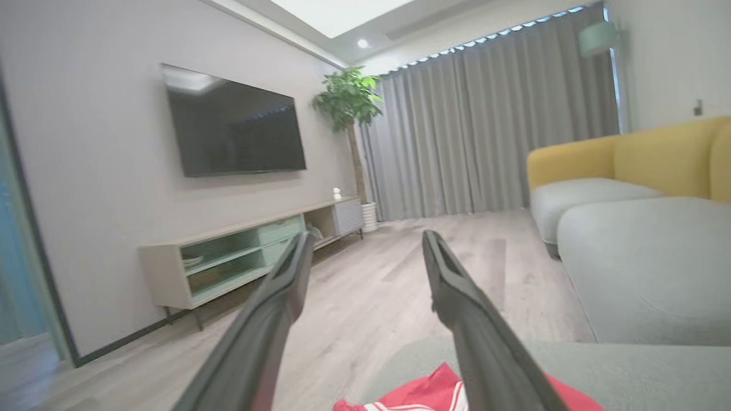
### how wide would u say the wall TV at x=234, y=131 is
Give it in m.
0.741 meters

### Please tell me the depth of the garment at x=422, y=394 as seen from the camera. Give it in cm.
34.2 centimeters

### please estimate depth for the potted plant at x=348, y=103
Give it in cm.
314.2 centimeters

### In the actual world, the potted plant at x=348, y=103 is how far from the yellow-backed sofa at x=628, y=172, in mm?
2592 millimeters

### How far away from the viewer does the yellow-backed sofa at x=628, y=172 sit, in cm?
190.9 centimeters

